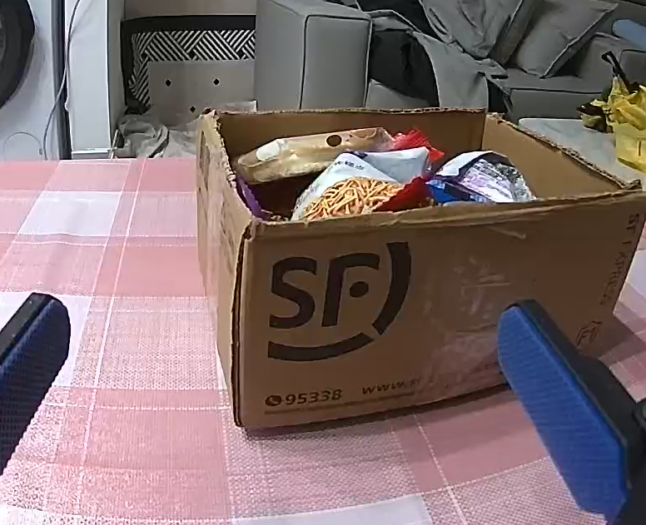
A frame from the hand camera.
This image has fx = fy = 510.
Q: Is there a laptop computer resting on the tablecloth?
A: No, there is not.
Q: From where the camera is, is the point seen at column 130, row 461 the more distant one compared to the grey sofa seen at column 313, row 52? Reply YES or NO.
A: NO
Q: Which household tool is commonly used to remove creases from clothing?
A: An iron.
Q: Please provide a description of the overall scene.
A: An open cardboard box holding several packaged snacks stands on a surface covered with a pink and white checked cloth. Two blue and black gripper fingers appear at the left and right edges of the view. A grey sofa with cushions is visible in the background.
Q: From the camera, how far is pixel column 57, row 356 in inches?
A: 4.2 inches
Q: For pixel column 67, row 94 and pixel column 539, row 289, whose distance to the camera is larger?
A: pixel column 67, row 94
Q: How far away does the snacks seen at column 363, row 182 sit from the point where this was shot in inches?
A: 12.7 inches
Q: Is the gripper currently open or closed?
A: It is open.
